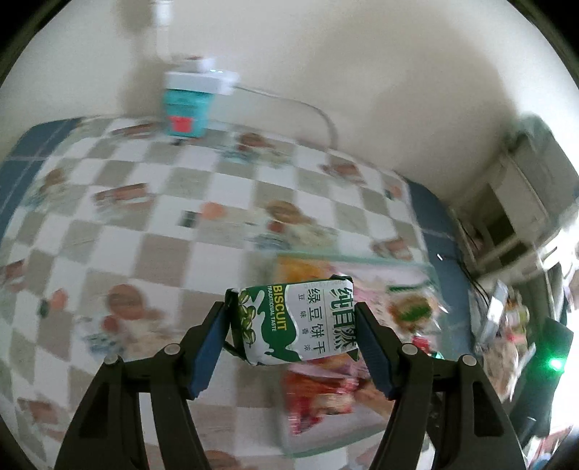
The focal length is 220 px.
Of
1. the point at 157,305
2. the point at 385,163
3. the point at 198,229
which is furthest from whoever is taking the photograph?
the point at 385,163

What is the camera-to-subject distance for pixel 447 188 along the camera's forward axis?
0.526 metres

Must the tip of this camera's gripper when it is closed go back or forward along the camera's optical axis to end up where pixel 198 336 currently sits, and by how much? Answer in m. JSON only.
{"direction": "back", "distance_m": 0.053}

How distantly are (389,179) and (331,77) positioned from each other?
25.9 centimetres

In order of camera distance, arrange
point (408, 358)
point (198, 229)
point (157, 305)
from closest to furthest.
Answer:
point (408, 358), point (157, 305), point (198, 229)

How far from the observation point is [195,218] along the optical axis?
10.37 inches

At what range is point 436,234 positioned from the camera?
437mm

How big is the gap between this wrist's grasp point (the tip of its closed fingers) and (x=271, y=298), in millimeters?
31

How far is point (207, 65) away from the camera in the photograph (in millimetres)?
239

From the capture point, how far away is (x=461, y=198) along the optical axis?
51.8cm

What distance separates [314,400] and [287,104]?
45.1cm

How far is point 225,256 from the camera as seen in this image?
0.834 ft

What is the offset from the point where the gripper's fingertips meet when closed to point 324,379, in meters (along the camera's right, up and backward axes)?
(0.032, -0.085, -0.044)

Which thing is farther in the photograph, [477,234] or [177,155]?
[477,234]

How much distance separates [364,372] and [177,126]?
0.453 m

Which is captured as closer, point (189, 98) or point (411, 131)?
point (189, 98)

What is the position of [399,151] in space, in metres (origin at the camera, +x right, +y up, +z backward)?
(0.261, 0.229, -0.442)

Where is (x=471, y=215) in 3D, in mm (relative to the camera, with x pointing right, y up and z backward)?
(605, 109, -547)

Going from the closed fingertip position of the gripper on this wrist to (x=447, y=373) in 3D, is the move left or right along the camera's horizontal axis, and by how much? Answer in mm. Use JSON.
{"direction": "right", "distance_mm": 59}

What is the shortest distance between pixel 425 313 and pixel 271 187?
0.283 meters

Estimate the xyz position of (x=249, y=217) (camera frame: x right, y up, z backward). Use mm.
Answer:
(-52, 41, -291)

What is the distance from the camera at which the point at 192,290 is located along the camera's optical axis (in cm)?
22.3

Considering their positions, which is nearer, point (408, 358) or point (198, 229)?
point (408, 358)

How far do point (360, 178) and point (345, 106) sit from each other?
151 millimetres

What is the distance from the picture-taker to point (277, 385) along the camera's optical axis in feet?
0.659

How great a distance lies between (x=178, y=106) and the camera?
266 millimetres

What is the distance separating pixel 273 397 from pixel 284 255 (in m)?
0.157
